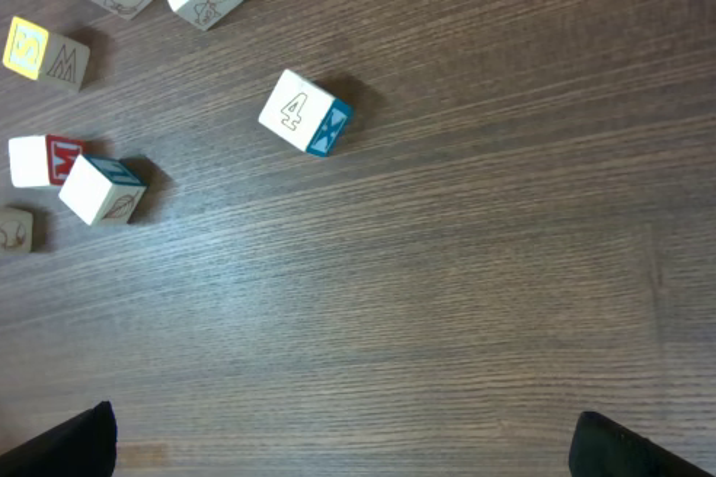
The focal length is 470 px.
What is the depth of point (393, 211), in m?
0.250
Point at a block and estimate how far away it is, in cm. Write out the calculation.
Pixel: (304, 115)
Edge pixels: (271, 94), (338, 136)
Size in the image = √((338 − 271)² + (136 − 94)²) = 79 px
Actual size ≈ 3.9 cm
Depth = focal length × actual size ÷ size in the image = 470 × 3.9 ÷ 79 = 23.2 cm
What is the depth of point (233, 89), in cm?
27.2
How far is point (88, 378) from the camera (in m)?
0.323
